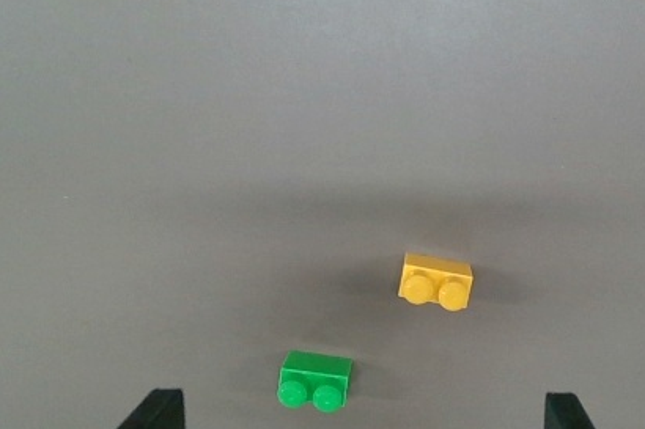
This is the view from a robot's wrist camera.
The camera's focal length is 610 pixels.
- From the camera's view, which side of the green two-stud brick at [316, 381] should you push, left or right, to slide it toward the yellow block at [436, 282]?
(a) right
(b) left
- b
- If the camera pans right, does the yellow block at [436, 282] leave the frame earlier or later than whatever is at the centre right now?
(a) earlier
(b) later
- b
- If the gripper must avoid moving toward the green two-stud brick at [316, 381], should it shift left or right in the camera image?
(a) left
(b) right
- b
